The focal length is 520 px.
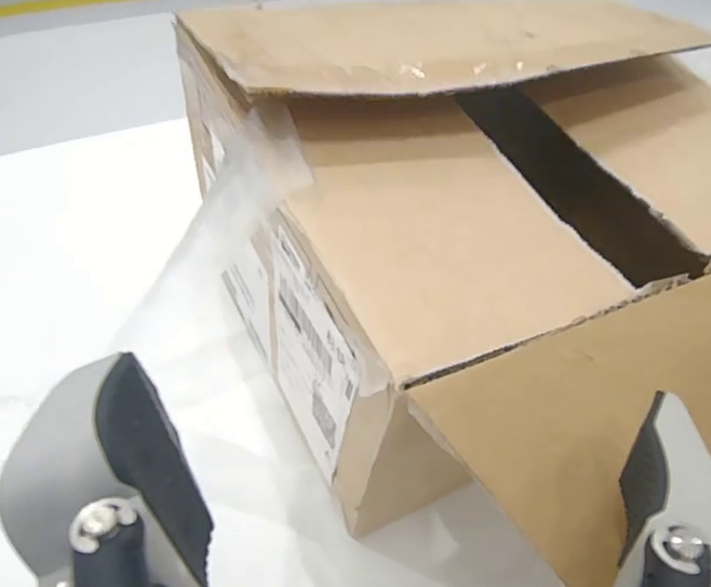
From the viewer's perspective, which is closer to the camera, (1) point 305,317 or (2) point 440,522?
(1) point 305,317

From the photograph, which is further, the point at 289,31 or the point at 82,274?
the point at 82,274

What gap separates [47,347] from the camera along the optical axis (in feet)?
1.103

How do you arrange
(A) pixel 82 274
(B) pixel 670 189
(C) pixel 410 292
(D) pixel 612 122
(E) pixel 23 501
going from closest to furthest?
(E) pixel 23 501, (C) pixel 410 292, (B) pixel 670 189, (D) pixel 612 122, (A) pixel 82 274

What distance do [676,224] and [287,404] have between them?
9.17 inches

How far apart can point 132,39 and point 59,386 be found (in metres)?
2.149

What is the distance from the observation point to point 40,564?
8.1 cm

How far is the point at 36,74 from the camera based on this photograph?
172.9 cm

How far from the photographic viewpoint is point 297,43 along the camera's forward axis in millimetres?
266

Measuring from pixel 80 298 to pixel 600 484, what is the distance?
0.350 metres

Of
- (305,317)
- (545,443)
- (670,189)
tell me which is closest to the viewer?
(545,443)

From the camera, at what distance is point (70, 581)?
3.14 inches

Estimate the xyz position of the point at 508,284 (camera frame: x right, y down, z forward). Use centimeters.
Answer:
(5.7, -0.3, 19.2)

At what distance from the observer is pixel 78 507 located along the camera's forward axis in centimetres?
8.3

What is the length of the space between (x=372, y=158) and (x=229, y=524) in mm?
203

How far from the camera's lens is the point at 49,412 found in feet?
0.303

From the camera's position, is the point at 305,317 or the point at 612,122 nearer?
the point at 305,317

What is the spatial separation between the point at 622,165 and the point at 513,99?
0.267ft

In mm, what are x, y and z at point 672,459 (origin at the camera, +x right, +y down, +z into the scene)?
(62, 32, 92)

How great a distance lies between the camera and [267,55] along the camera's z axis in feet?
0.811

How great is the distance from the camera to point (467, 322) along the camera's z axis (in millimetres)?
177

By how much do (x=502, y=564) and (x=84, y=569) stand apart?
25.7 centimetres

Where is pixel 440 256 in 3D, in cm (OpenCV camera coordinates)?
(3.2, -1.4, 19.8)
